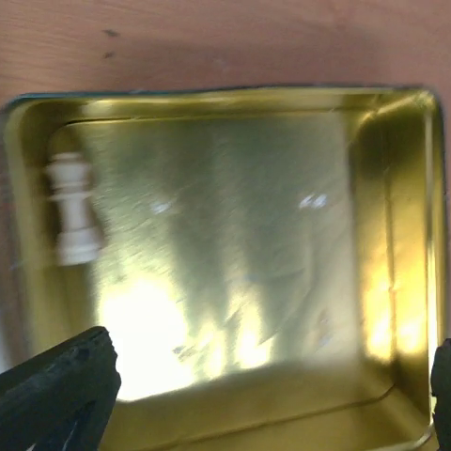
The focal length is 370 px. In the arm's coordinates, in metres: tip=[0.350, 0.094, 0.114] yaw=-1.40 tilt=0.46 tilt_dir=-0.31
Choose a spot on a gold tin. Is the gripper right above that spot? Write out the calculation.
Gold tin: pixel (266, 286)
Going straight down, the gripper lands at: (236, 272)
Gap right in the picture ≈ 0.016 m
Gap up in the picture ≈ -0.009 m
Picture right, in the arm's axes = (cos(yaw), sin(yaw)) = (cos(-1.40), sin(-1.40)) = (0.170, -0.985)
Picture up, in the arm's axes = (-sin(yaw), cos(yaw)) = (0.985, 0.170)
Move = gap right × picture right + gap up × picture up = 0.016 × (0.170, -0.985) + (-0.009) × (0.985, 0.170) = (-0.006, -0.017) m
Goal = tip + move = (0.350, 0.094) + (-0.006, -0.017) = (0.344, 0.077) m
Distance to move = √((-0.006)² + (-0.017)²) = 0.018 m
Lined up (within 0.02 m)? 0.018 < 0.02, so yes
